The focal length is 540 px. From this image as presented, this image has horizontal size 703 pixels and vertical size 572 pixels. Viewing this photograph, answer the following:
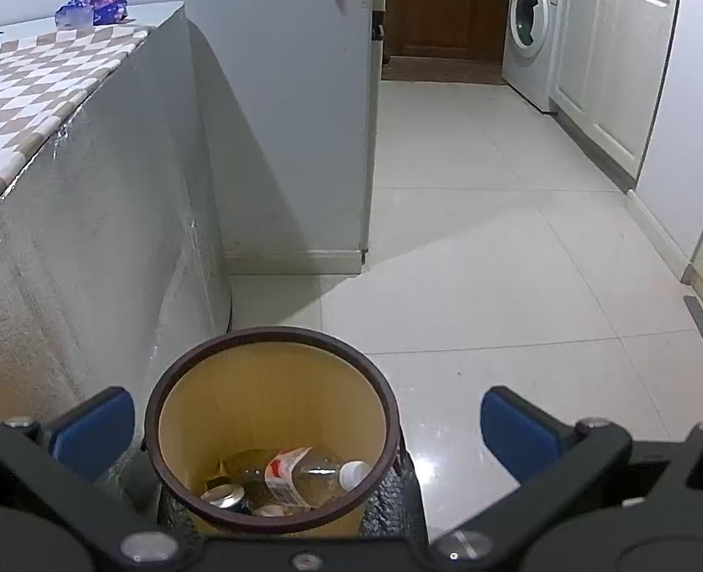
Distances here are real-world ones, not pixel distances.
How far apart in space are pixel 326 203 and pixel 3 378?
3.571ft

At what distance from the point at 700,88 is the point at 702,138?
0.508 ft

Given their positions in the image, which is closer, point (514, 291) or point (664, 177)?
point (514, 291)

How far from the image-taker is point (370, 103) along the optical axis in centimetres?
120.7

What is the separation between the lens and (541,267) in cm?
154.9

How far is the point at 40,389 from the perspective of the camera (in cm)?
40.3

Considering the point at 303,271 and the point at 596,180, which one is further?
the point at 596,180

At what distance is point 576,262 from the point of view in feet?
5.16

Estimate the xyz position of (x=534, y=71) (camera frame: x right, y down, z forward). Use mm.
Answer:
(969, -1096, 2531)

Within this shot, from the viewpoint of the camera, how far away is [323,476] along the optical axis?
1.784ft

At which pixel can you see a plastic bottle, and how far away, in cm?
(301, 472), 55.3 cm

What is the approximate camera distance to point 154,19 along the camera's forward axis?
84.4cm

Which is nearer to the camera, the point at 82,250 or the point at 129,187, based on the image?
the point at 82,250

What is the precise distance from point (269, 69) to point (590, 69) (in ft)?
5.19

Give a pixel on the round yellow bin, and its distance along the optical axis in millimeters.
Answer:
(273, 408), 644 millimeters

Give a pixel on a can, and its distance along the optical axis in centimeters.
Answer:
[227,494], 58.8 centimeters

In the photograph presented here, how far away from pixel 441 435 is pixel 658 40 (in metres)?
1.51

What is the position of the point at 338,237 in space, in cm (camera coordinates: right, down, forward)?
(-3.5, -13.0, 144.3)

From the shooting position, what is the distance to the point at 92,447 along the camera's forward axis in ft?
0.35

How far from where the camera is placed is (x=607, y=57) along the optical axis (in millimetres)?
1874
